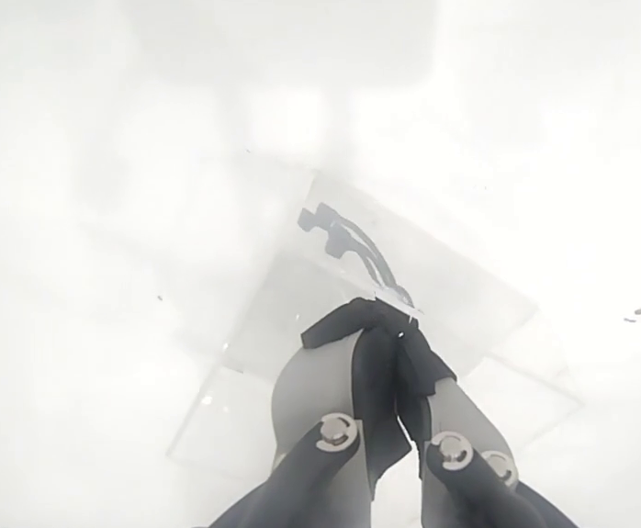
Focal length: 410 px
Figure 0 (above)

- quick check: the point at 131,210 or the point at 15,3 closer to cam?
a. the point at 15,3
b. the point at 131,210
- a
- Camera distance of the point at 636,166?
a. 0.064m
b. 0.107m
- b
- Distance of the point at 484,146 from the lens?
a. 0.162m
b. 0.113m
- b
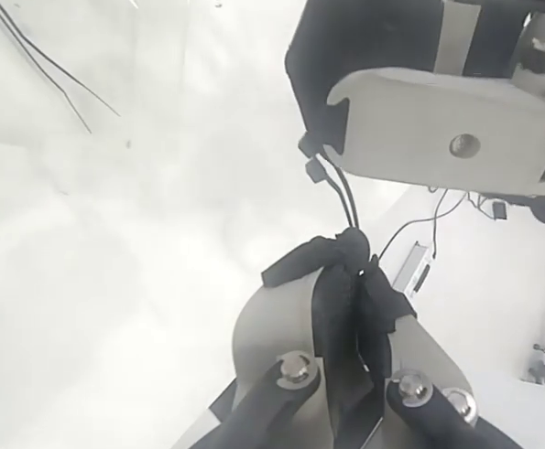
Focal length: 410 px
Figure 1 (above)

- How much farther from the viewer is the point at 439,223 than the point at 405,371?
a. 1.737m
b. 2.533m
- a
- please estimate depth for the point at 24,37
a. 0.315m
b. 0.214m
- b
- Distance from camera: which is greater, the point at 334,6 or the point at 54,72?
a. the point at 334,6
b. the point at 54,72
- b
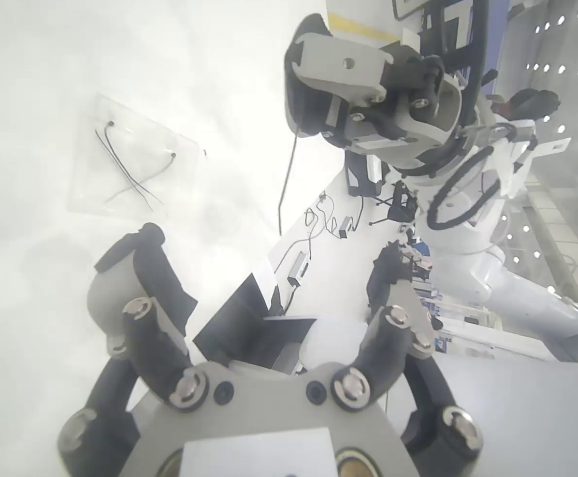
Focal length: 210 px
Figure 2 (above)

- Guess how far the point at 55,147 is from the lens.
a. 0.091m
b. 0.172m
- b
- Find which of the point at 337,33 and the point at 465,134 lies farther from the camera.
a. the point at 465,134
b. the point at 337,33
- b
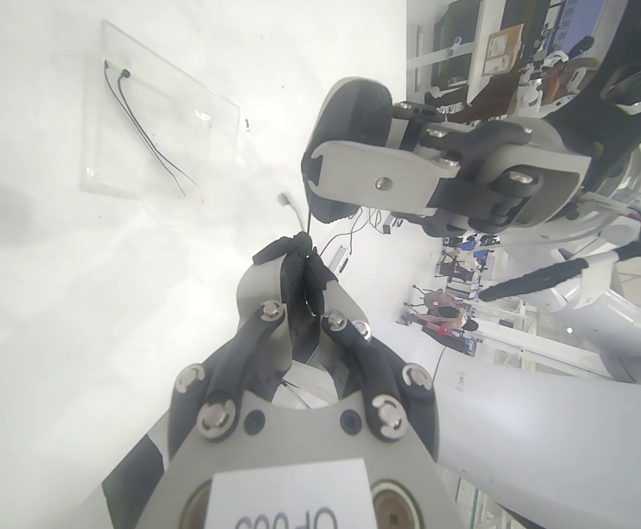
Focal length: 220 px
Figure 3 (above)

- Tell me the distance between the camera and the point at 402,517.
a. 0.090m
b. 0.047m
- b
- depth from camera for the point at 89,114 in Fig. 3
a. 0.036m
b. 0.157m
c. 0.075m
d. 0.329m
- b
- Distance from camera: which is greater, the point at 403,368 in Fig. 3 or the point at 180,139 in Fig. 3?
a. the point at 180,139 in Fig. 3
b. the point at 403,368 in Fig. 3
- a
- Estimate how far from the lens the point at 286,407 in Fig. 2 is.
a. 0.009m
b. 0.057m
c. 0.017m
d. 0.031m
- b
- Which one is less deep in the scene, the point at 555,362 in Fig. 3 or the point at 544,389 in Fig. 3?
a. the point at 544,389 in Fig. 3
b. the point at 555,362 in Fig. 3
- a
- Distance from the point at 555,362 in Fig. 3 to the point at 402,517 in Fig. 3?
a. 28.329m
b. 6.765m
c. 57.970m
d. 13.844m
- b
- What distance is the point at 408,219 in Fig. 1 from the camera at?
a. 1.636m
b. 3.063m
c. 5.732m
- a
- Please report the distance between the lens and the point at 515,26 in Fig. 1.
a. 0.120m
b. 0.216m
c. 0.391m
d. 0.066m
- a
